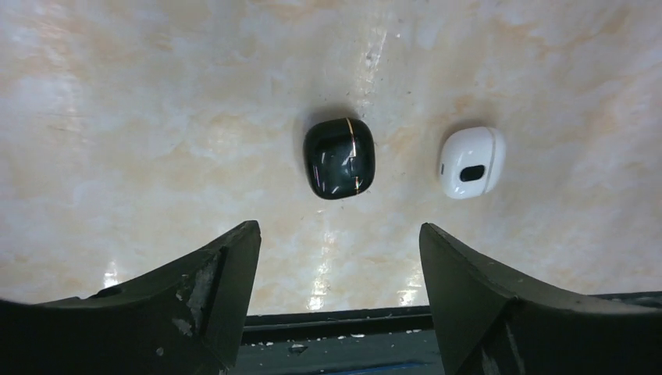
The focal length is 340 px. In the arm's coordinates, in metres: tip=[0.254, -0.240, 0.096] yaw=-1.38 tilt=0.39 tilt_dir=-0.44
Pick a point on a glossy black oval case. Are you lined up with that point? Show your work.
Glossy black oval case: pixel (339, 144)
Where the gripper would land: (310, 163)
Error right in the image ~ 0.018 m
Error up in the image ~ 0.012 m
Image right, in the arm's axes = (cos(yaw), sin(yaw)) = (cos(-1.38), sin(-1.38)) = (0.190, -0.982)
Image up, in the arm's axes = (-sin(yaw), cos(yaw)) = (0.982, 0.190)
Move = error right * image right + error up * image up = 0.018 * (0.190, -0.982) + 0.012 * (0.982, 0.190) = (0.015, -0.015) m
Target = tip + move = (0.254, -0.240) + (0.015, -0.015) = (0.269, -0.255) m
Distance to move = sqrt(0.015**2 + (-0.015)**2) = 0.021 m
Lined up (within 0.02 m)? 0.021 >= 0.02, so no
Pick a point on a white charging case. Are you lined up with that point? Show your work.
White charging case: pixel (475, 148)
Where the gripper would land: (310, 163)
Error right in the image ~ 0.111 m
Error up in the image ~ 0.000 m
Image right, in the arm's axes = (cos(yaw), sin(yaw)) = (cos(-1.38), sin(-1.38)) = (0.190, -0.982)
Image up, in the arm's axes = (-sin(yaw), cos(yaw)) = (0.982, 0.190)
Move = error right * image right + error up * image up = 0.111 * (0.190, -0.982) + 0.000 * (0.982, 0.190) = (0.021, -0.109) m
Target = tip + move = (0.254, -0.240) + (0.021, -0.109) = (0.275, -0.349) m
Distance to move = sqrt(0.021**2 + (-0.109)**2) = 0.111 m
Lined up (within 0.02 m)? 0.111 >= 0.02, so no
